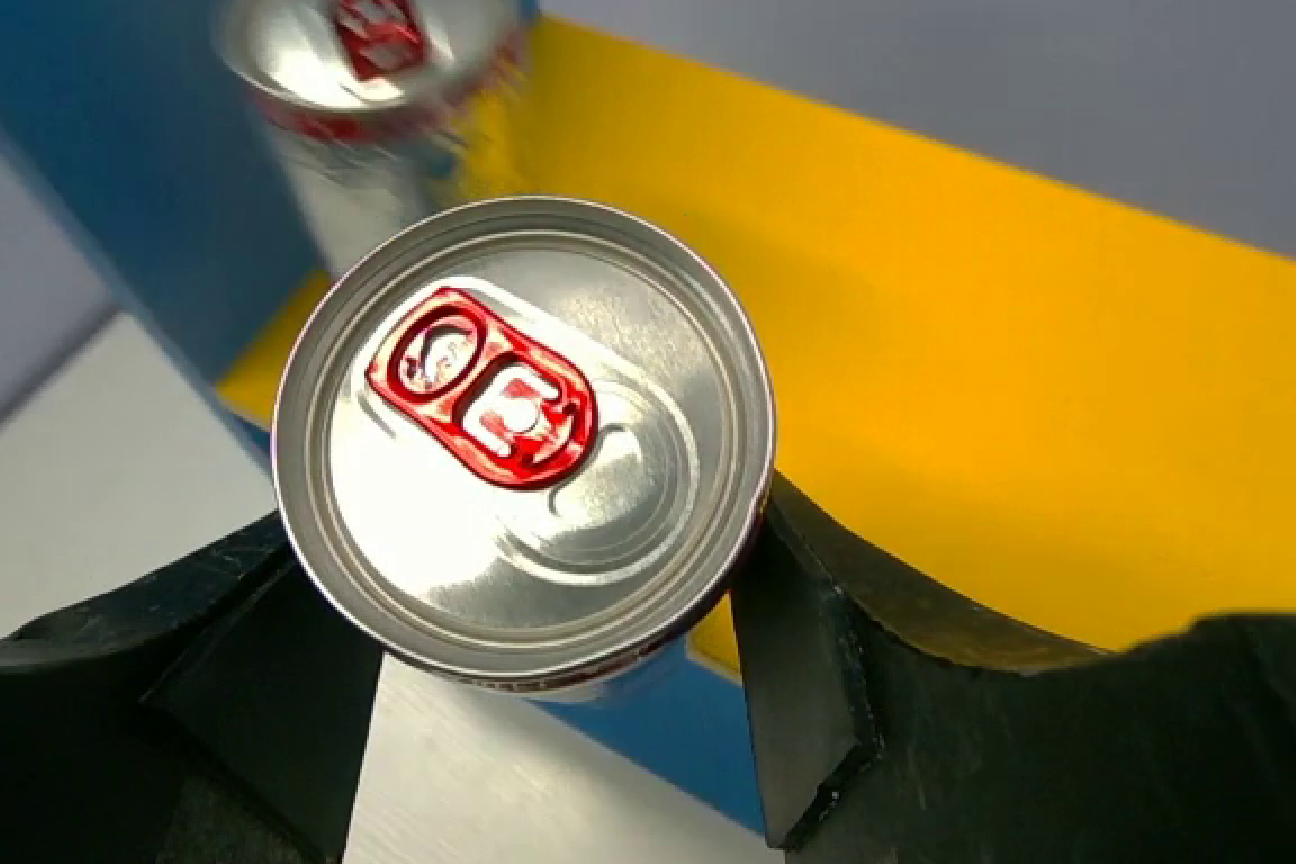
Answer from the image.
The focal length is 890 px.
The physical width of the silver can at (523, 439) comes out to 2.0 in.
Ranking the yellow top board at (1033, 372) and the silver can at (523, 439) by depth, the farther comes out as the yellow top board.
